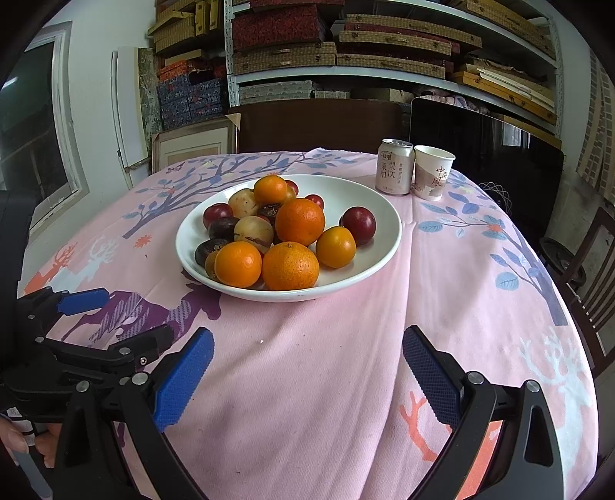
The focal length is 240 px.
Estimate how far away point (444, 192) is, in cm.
37.5
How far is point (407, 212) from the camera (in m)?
0.33
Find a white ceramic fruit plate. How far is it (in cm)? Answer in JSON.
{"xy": [340, 195], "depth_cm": 33.5}
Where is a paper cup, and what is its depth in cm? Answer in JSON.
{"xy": [432, 162], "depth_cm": 31.2}
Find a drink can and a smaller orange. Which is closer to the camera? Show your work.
Drink can: at (396, 155), depth ≈ 33.3 cm
Smaller orange: at (238, 266), depth ≈ 16.8 cm
Depths: 16.8 < 33.3
Closer to the camera: smaller orange
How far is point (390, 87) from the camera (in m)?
0.94
